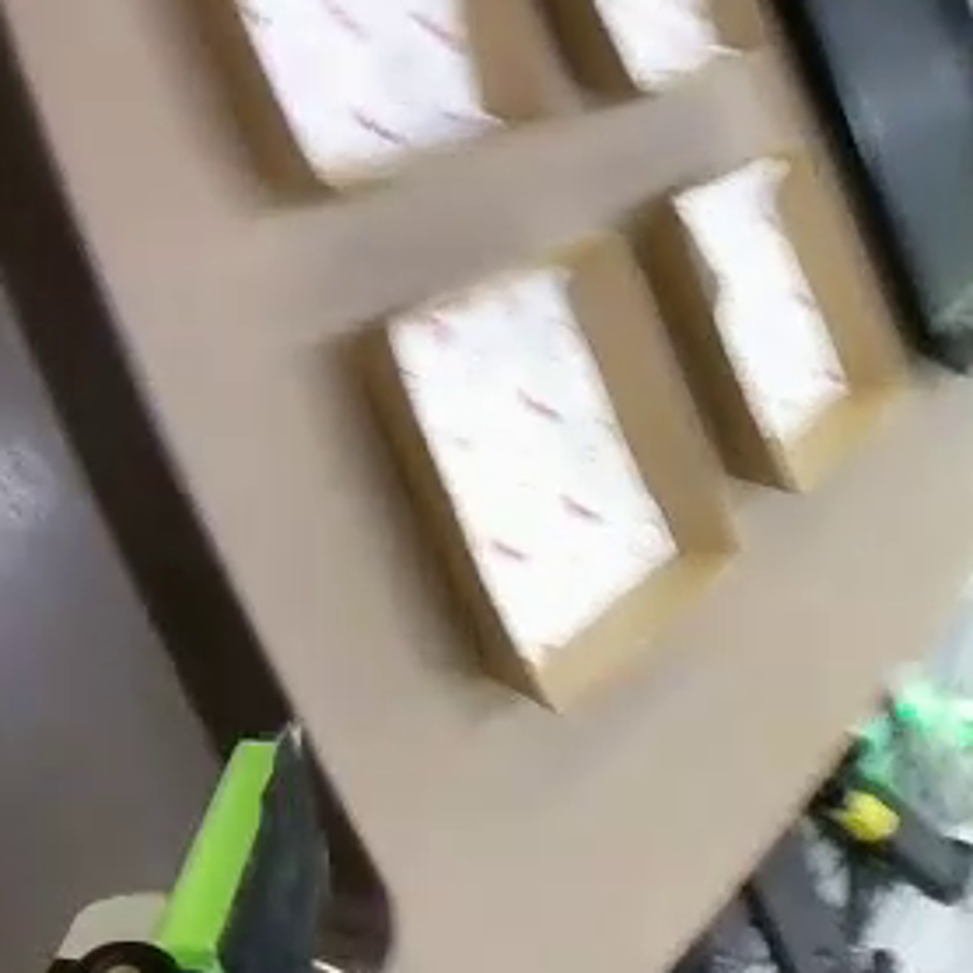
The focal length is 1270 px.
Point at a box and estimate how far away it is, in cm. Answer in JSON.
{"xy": [547, 491], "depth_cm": 48.6}
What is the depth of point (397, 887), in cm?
38.8
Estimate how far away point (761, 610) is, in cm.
57.2
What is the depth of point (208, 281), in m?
0.389
